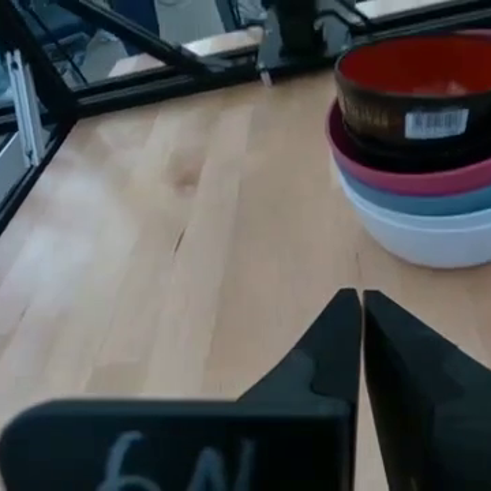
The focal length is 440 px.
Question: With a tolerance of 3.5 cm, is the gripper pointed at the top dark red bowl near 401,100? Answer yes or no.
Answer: No

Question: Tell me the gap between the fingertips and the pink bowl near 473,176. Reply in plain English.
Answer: The pink bowl near 473,176 is 16.4 cm away.

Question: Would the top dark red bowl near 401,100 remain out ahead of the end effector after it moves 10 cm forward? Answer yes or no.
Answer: Yes

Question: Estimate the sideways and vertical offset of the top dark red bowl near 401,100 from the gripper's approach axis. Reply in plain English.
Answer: It's 3.7 cm right and 4.5 cm up in the gripper's frame.

